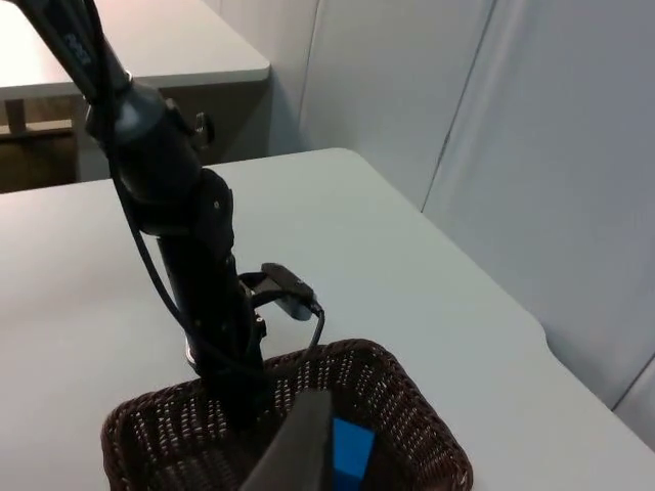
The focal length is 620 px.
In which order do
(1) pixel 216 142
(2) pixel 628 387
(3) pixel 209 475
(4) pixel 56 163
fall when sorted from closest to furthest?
(3) pixel 209 475
(2) pixel 628 387
(1) pixel 216 142
(4) pixel 56 163

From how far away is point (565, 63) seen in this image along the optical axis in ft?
2.396

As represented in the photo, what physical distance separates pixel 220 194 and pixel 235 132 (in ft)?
3.392

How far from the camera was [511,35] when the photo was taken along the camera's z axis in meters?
0.785

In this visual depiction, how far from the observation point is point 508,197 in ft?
2.789

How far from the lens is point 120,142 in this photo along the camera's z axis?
408mm

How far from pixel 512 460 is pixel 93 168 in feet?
3.124

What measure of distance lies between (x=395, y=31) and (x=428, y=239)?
0.322 meters

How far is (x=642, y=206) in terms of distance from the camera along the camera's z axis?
69.2 centimetres

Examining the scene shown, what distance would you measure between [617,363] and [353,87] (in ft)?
2.006

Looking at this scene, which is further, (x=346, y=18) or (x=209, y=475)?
(x=346, y=18)

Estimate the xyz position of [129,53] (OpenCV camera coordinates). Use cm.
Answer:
(-38.1, -40.6, 121.7)

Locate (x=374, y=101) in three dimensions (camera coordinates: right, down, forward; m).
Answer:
(0.080, -0.270, 1.044)

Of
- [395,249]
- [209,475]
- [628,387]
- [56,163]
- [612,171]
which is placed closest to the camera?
[209,475]

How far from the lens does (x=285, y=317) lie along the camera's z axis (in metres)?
0.764

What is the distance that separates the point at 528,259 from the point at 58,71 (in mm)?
851

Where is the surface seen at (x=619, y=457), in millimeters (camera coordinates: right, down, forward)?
(328, 218, 704)

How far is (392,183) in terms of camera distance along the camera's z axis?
1.057 m

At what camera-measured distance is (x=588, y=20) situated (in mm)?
694

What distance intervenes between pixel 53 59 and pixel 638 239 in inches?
39.29

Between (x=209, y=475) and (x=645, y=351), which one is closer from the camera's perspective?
(x=209, y=475)

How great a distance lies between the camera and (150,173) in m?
0.428

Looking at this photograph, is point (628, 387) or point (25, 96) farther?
point (25, 96)
